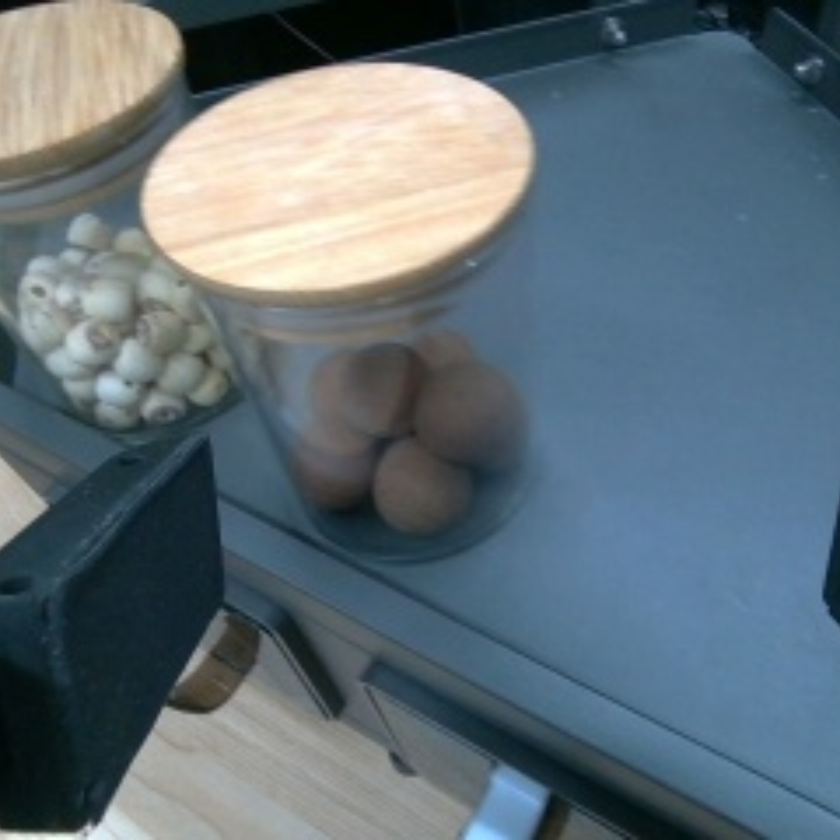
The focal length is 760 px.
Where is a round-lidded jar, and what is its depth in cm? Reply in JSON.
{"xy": [337, 190], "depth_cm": 12.4}
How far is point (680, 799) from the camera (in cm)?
12.8
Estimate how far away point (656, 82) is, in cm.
29.7
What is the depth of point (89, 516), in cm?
7.3
